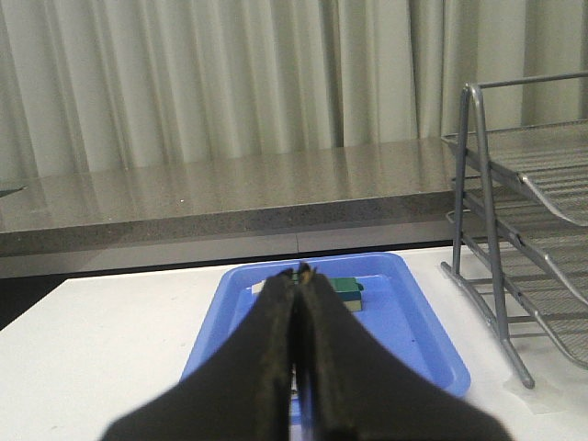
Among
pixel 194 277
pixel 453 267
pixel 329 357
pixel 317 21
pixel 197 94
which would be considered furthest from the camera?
pixel 197 94

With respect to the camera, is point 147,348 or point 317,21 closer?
point 147,348

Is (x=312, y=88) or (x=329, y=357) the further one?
(x=312, y=88)

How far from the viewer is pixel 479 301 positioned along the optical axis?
529 mm

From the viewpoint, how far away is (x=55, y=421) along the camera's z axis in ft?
1.46

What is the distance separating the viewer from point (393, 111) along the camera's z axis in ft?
4.11

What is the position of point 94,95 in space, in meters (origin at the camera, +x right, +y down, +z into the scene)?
(-0.583, -0.305, 1.318)

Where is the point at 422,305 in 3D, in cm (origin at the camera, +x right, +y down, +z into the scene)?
(14.4, 11.9, 51.1)

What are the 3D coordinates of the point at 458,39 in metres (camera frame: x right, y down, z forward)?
(0.431, -0.424, 1.194)

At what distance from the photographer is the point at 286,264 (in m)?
0.68

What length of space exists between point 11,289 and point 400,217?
70.8 centimetres

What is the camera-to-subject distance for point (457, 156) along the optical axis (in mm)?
541

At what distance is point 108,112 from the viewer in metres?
1.35

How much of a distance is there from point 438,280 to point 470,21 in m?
0.87

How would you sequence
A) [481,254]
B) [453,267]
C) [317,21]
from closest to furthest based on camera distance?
[481,254] → [453,267] → [317,21]

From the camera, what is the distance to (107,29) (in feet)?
4.12

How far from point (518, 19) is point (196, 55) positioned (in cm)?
86.2

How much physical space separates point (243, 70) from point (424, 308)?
3.068ft

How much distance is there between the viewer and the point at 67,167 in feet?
4.56

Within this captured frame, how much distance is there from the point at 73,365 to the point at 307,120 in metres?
0.91

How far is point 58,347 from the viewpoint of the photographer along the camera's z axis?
578 millimetres

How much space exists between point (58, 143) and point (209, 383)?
1487 mm

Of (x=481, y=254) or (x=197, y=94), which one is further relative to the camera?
(x=197, y=94)
